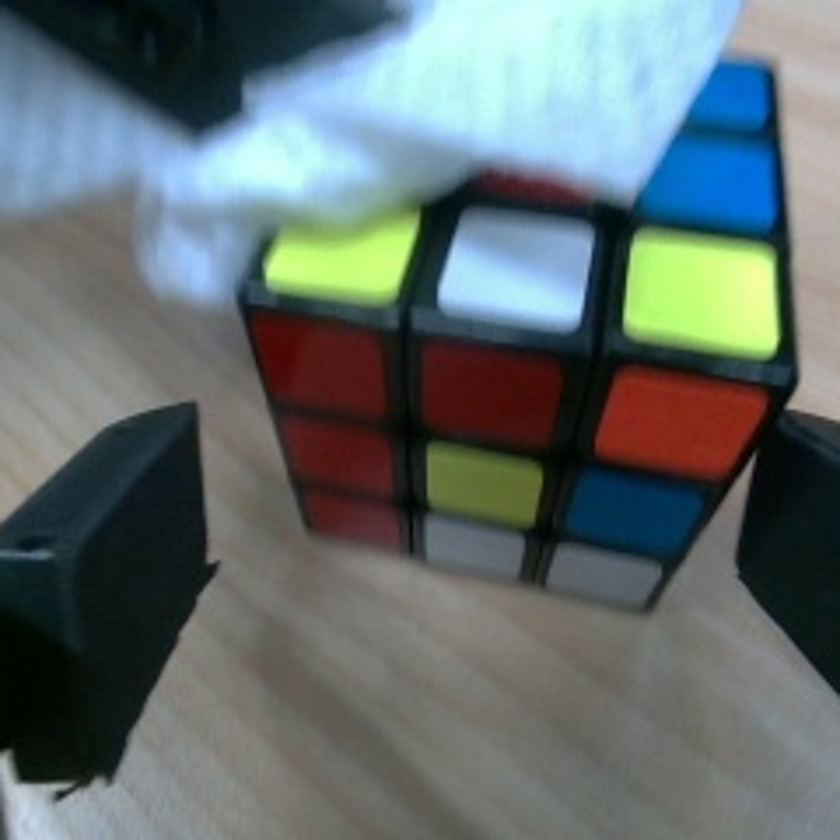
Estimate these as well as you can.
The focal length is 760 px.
Planning a pinch grasp on the colour-tiled puzzle cube near (x=526, y=341): how wide is it?
=> 6.0 cm.
